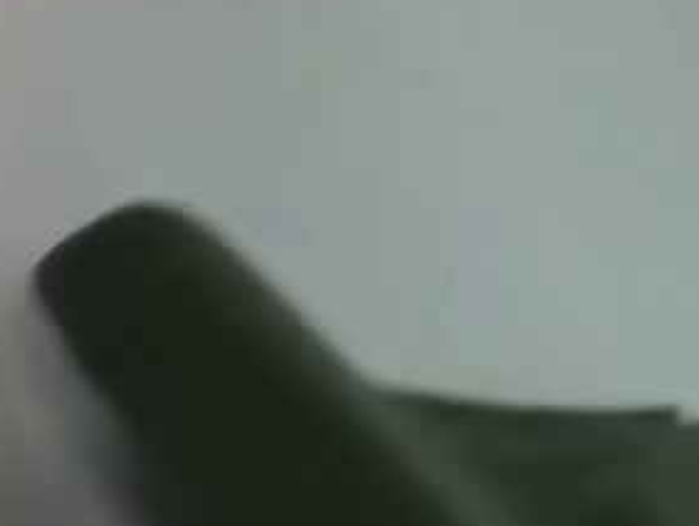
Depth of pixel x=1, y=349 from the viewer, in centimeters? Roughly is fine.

About 26 centimeters.

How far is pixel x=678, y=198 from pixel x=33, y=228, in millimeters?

About 301 millimeters.

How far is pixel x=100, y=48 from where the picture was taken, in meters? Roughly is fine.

About 0.33 meters.

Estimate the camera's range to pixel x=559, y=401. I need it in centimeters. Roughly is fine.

About 38 centimeters.

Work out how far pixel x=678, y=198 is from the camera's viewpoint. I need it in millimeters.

About 528 millimeters.

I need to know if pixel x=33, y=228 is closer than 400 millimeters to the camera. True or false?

True.

